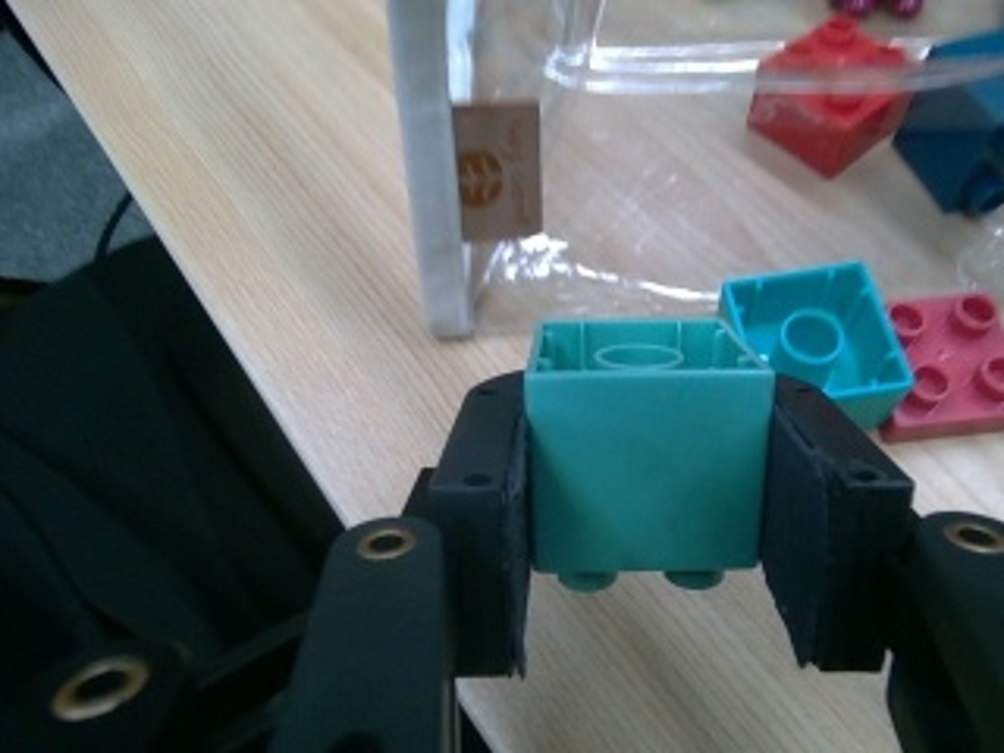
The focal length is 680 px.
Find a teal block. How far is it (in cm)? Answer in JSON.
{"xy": [647, 390], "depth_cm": 8.2}
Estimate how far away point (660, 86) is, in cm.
21.2
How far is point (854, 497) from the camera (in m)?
0.068
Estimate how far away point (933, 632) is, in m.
0.061
